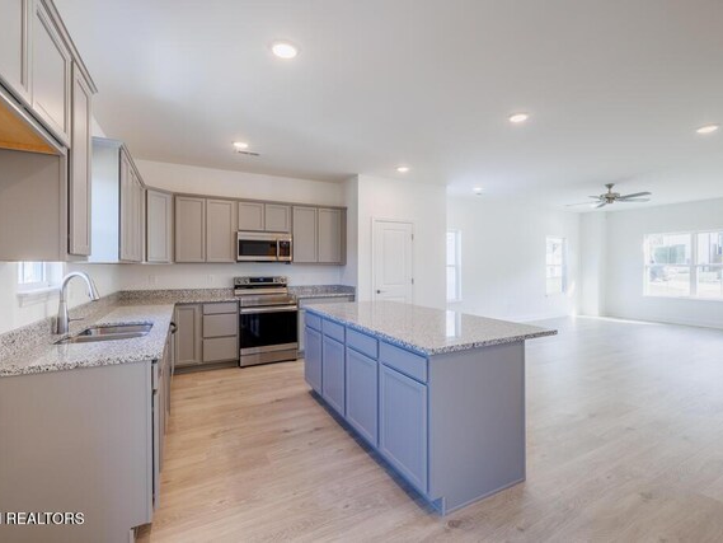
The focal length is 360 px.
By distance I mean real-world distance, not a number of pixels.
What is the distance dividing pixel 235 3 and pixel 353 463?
9.13ft

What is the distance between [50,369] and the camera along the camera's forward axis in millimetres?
1560

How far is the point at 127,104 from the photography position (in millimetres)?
3029

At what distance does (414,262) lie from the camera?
226 inches

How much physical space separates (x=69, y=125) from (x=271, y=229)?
3.34 m

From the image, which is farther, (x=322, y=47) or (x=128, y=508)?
(x=322, y=47)

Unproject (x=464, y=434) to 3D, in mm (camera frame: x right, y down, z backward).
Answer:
(566, 889, -1925)

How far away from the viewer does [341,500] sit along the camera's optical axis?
2.02 metres

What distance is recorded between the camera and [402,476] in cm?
216

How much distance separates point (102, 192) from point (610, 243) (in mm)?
10112

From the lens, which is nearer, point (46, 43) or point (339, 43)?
point (46, 43)

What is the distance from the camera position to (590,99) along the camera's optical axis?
280cm

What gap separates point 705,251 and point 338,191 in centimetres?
771

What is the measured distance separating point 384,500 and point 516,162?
13.7 feet

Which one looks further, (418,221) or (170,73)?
(418,221)

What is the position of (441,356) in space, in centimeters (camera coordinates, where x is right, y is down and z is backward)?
(42, 45, -185)

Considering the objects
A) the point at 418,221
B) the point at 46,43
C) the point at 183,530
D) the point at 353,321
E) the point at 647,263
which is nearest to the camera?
the point at 46,43

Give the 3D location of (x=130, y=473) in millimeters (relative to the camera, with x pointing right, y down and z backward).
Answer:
(-1064, 932, -1679)

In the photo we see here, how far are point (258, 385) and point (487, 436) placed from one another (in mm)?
2672

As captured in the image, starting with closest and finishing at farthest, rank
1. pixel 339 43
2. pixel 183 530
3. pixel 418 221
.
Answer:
pixel 183 530, pixel 339 43, pixel 418 221

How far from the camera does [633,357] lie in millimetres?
4810

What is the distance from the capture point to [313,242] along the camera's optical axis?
528 cm

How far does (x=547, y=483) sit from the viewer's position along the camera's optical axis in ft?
6.93
